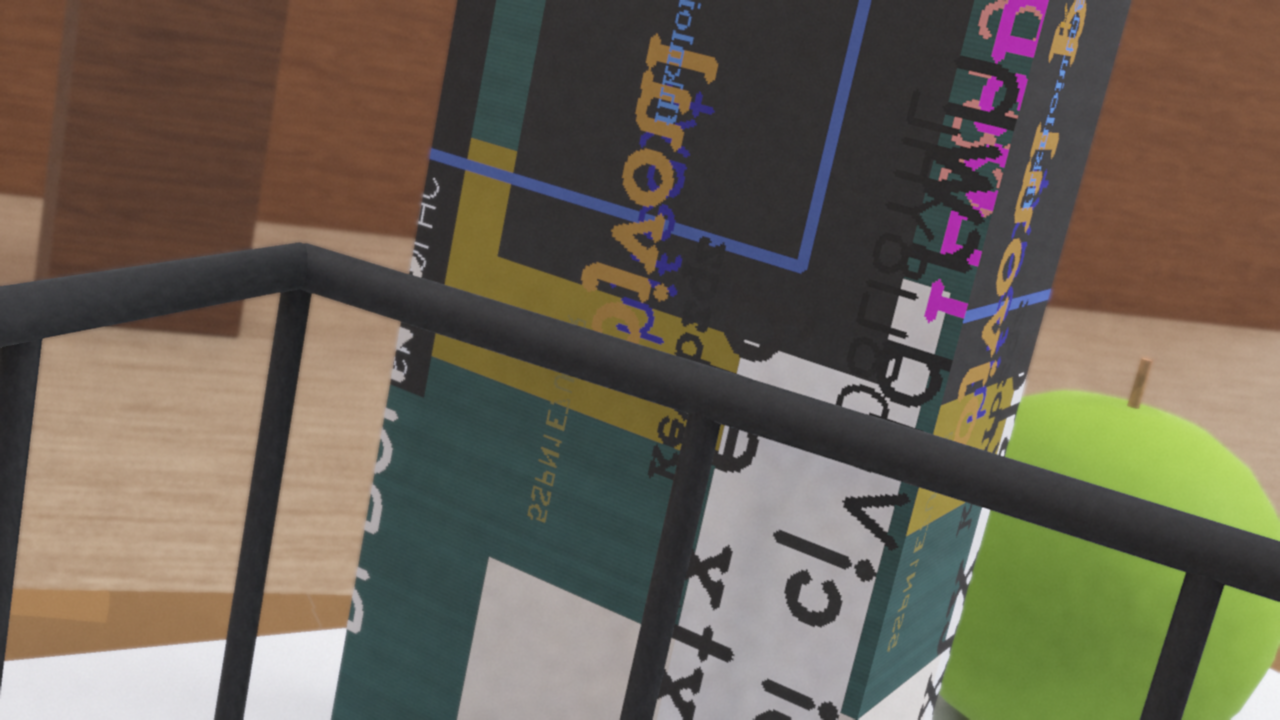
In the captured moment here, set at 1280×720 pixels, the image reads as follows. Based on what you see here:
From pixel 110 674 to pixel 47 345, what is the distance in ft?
7.843

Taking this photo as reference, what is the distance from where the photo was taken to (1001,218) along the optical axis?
19.8cm

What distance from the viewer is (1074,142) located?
21.6 centimetres

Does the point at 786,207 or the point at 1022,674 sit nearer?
the point at 786,207

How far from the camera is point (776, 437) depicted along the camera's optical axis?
0.188 m

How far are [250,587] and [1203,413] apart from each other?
153.17 inches

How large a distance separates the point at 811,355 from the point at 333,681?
13.3 cm

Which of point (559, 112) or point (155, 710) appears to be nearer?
point (559, 112)

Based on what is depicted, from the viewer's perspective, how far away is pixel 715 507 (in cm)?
21.9

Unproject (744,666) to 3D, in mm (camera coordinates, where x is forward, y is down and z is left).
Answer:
(219, 42, -14)

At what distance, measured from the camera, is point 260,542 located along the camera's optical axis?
22.0 cm

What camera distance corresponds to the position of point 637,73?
21.7 cm

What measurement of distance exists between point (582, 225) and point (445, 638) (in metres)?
0.069

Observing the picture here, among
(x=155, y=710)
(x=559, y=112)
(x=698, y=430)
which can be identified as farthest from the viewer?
(x=155, y=710)

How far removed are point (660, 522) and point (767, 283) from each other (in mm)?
38

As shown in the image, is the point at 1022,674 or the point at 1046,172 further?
the point at 1022,674

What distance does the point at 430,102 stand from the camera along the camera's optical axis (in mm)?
3805

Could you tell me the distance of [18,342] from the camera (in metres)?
0.164

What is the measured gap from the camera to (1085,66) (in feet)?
0.688

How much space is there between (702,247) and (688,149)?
0.044ft

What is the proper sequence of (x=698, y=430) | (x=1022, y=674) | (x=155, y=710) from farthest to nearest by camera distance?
(x=1022, y=674) > (x=155, y=710) > (x=698, y=430)

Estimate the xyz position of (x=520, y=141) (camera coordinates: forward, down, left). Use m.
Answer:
(0.228, -0.031, 0.017)

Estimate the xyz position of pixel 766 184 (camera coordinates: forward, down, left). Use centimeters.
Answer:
(20.9, -2.3, -1.7)
